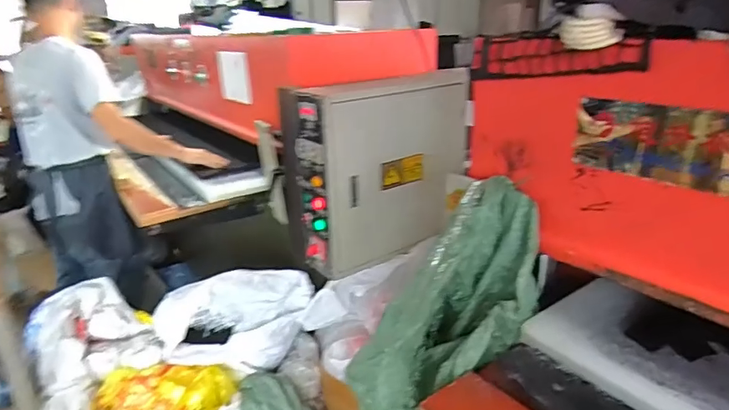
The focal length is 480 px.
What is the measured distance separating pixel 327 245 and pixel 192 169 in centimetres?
74.5

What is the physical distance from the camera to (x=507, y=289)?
81.7cm

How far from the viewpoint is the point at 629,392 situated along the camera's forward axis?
0.70m

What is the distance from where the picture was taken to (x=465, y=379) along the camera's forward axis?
727 mm

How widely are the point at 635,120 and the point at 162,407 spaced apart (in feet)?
4.09

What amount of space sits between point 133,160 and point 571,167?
5.500ft

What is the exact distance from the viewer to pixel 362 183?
1256 millimetres

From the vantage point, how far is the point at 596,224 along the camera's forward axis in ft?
2.46

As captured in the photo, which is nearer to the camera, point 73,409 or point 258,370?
point 73,409

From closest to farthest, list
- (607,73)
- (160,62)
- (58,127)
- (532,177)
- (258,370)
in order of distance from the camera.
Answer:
(607,73) < (532,177) < (258,370) < (58,127) < (160,62)

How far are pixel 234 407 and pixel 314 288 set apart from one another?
0.39 meters

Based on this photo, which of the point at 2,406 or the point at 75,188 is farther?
the point at 75,188

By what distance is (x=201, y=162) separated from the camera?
1.68 m

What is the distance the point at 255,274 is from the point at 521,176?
825 mm

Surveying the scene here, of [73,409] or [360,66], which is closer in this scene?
[73,409]

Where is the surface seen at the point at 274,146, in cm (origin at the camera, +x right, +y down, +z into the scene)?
(-26.0, -17.1, 139.0)

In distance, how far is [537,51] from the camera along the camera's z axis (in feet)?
2.41

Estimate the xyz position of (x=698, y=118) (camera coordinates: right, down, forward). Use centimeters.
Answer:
(42.3, -11.0, 60.8)

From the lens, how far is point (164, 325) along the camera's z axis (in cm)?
130.3

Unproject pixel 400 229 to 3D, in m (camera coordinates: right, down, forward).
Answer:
(0.105, 0.071, 1.381)

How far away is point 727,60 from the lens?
0.56 metres

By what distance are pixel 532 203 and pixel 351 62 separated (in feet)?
2.56

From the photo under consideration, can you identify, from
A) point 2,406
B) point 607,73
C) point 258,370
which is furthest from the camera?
point 258,370
